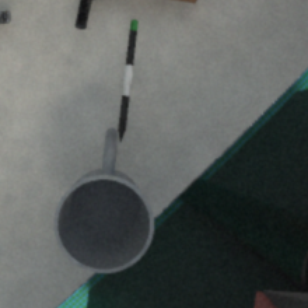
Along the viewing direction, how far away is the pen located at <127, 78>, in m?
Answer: Looks like 0.321 m.
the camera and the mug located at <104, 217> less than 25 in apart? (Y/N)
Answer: Y
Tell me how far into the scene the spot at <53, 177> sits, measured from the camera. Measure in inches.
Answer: Depth: 12.6 in.
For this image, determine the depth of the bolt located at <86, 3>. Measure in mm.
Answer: The camera is 307 mm from the bolt located at <86, 3>.
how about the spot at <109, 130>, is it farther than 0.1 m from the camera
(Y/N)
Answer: Y
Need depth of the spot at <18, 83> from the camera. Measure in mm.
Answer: 315 mm.
